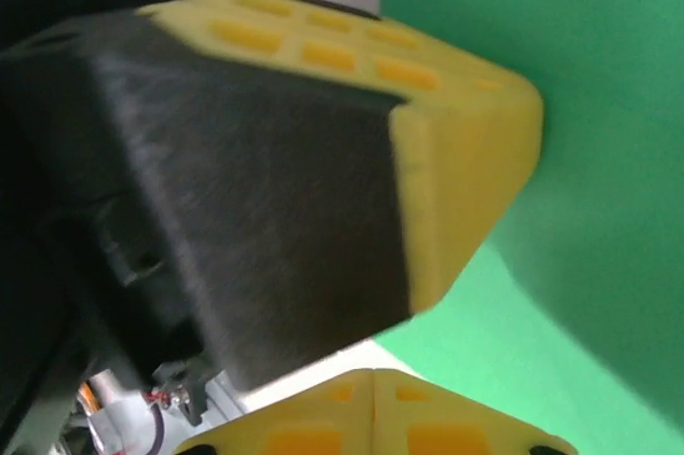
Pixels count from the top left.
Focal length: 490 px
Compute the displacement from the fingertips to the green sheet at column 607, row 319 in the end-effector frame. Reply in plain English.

About 0.046 m to the right, 0.010 m up and 0.008 m forward.

